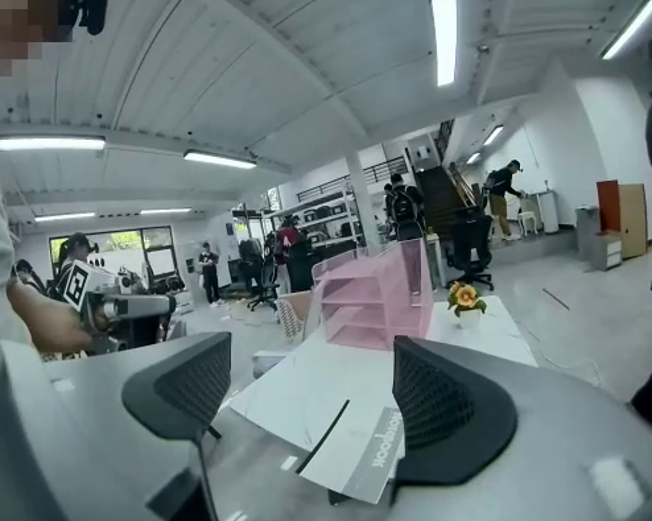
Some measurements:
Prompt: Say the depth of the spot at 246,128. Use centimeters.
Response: It's roughly 236.8 centimeters from the lens.

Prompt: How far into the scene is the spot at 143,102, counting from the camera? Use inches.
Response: About 46.3 inches from the camera.

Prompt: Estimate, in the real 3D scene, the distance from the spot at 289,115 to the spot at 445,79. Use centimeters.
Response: 202.4 centimeters or so.

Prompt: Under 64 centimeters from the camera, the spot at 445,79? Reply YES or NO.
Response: NO

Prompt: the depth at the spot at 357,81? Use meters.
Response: Somewhere near 1.896 meters.

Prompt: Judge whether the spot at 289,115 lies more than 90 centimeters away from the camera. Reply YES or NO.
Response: YES

